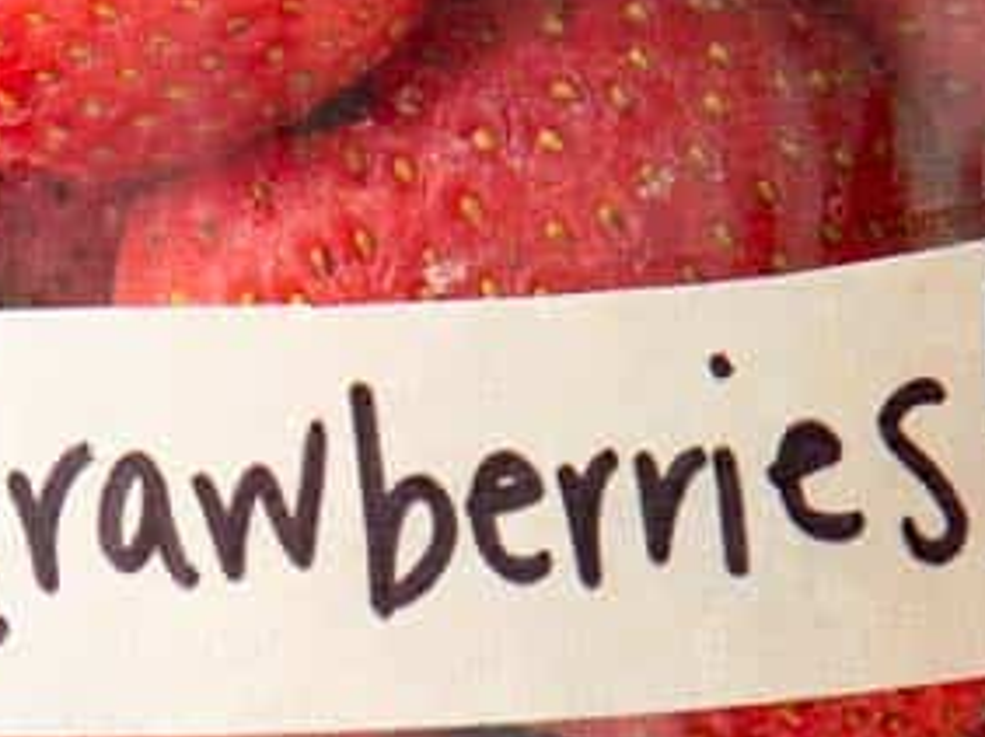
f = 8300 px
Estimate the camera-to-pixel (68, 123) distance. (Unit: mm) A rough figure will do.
384mm.
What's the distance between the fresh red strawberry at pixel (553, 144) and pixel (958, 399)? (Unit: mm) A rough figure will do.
24mm.
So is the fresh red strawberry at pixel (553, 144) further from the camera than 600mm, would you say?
Nope.
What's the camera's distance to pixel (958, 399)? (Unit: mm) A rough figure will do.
391mm.
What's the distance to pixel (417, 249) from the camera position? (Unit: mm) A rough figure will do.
383mm.
